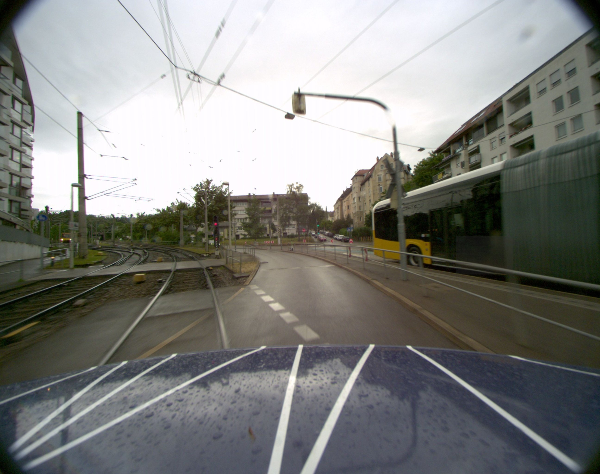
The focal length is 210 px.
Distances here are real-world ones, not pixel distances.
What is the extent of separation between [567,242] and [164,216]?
59909 millimetres

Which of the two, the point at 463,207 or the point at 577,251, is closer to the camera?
the point at 577,251

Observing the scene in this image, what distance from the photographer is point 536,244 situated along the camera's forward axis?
4.81m

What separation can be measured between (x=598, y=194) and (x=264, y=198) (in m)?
70.7

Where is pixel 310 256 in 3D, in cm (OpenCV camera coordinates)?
(70, 137, 1685)

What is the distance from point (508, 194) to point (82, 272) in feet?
61.3

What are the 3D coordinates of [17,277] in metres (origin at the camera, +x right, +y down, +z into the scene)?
(-13.90, 1.89, 10.34)

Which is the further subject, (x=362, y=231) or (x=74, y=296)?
(x=362, y=231)

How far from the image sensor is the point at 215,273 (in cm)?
1098

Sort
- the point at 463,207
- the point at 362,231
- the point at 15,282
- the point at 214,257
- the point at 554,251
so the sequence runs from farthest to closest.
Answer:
the point at 362,231
the point at 214,257
the point at 15,282
the point at 463,207
the point at 554,251

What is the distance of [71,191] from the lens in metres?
12.9

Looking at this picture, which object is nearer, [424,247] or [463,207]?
[463,207]

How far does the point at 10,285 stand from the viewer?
8.73m

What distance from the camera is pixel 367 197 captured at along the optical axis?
62.0 m

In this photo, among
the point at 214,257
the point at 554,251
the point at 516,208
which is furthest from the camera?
the point at 214,257

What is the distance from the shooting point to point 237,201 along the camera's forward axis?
72183mm

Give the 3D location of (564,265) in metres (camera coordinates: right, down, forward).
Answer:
(5.46, 0.55, 4.37)

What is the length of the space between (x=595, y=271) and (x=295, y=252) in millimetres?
18164

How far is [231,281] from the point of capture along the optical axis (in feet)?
29.3

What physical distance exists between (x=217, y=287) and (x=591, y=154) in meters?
10.2

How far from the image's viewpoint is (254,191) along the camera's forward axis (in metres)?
55.1

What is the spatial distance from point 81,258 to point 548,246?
27.0 metres

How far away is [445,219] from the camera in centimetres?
713
